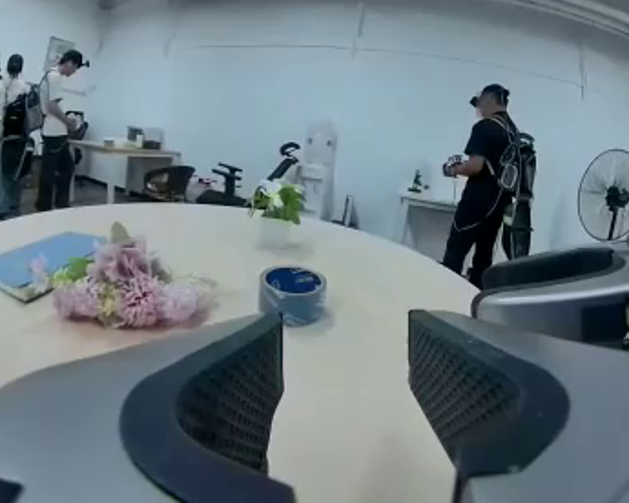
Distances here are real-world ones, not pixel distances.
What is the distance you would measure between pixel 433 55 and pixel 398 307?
2.902 meters

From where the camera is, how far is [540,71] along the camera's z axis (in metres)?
1.889

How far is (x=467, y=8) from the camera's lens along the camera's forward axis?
1900mm

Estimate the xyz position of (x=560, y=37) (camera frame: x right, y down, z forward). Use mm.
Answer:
(2664, -2165, 1681)

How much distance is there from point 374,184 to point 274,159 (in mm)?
1154

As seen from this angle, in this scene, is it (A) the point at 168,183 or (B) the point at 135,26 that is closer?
(A) the point at 168,183

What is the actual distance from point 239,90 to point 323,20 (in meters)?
1.281

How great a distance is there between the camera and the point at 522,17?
1.747 metres

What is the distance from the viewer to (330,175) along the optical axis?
2.741 m

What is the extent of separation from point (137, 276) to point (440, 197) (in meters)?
2.746

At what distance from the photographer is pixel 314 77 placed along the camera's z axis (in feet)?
8.455

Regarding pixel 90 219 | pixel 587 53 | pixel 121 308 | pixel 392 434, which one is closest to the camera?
pixel 392 434

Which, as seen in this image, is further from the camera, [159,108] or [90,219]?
[159,108]

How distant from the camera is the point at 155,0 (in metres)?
2.845

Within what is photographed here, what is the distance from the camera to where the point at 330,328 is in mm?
364

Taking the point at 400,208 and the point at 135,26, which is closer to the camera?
the point at 400,208

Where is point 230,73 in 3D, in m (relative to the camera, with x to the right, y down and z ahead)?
(-1.077, -2.091, 2.835)

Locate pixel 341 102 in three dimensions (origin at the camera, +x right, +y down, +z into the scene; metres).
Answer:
(0.268, -1.540, 2.575)

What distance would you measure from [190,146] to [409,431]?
374.3 cm

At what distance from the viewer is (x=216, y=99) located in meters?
2.971

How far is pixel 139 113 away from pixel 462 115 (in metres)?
4.267

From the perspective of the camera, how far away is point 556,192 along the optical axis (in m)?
2.196

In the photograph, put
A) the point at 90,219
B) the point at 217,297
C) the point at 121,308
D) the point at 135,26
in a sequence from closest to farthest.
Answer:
the point at 121,308
the point at 217,297
the point at 90,219
the point at 135,26
